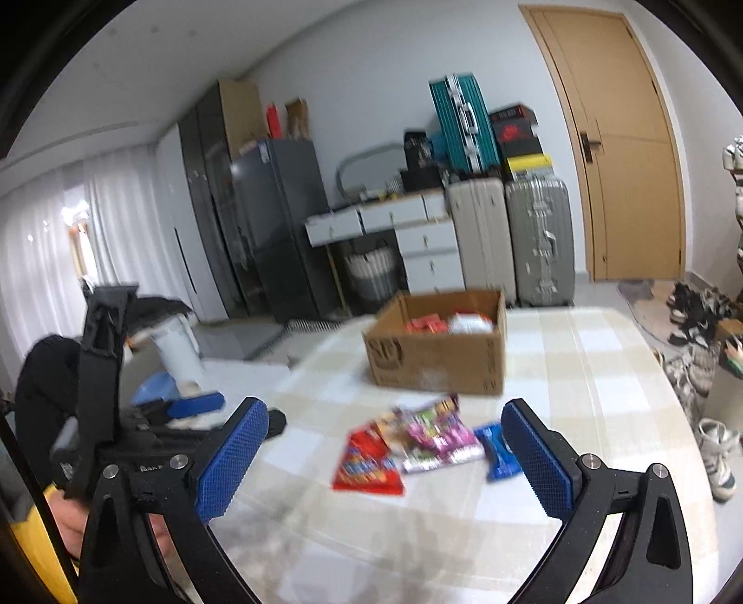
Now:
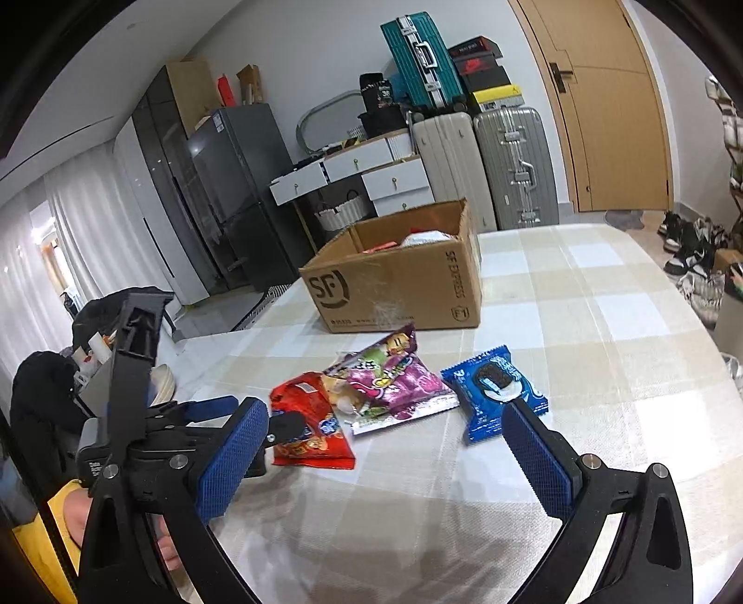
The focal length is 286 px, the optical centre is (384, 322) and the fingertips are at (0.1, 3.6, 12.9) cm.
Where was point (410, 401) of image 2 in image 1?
[451, 449]
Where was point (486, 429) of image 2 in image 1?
[506, 472]
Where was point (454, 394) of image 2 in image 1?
[482, 447]
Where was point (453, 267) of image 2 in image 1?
[490, 352]
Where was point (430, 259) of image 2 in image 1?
[473, 344]
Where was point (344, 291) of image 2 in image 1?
[398, 357]
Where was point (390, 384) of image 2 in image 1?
[437, 436]
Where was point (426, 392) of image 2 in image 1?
[464, 444]
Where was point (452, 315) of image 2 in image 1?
[482, 385]
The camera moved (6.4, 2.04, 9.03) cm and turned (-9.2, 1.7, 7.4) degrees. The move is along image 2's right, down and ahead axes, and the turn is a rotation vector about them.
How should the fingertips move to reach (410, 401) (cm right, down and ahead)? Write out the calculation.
Match in image 1: (451, 449)
Lens distortion: too large to triangulate
Estimated depth ~ 24.6 cm
Right of the camera ~ 2.2 cm
Down from the camera ~ 7.0 cm
From the fingertips = (right, down, depth) - fingertips = (2.2, 7.0, 24.6) - (0.1, 3.6, 12.9) = (2.1, 3.4, 11.7) cm
Between the fingers? no
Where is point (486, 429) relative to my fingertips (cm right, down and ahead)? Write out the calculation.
Match in image 1: (506, 472)
Lens distortion: too large to triangulate
Estimated depth ~ 20.8 cm
Right of the camera ~ 8.2 cm
Down from the camera ~ 8.6 cm
From the fingertips = (right, down, depth) - fingertips = (8.2, 8.6, 20.8) - (0.1, 3.6, 12.9) = (8.1, 5.0, 7.9) cm
Between the fingers? no
